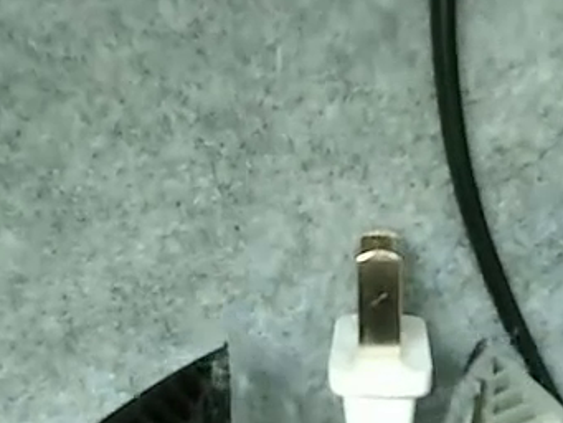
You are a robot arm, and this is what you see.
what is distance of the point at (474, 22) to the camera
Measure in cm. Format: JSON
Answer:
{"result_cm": 11.2}
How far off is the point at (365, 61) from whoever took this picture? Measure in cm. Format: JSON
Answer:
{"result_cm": 11.4}
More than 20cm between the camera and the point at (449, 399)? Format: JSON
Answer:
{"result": false}
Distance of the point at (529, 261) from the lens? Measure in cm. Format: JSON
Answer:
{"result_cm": 12.0}
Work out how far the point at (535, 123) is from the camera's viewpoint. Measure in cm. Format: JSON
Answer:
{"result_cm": 11.5}
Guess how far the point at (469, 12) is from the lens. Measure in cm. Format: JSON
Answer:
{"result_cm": 11.2}
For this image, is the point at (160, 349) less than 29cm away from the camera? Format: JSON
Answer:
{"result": true}
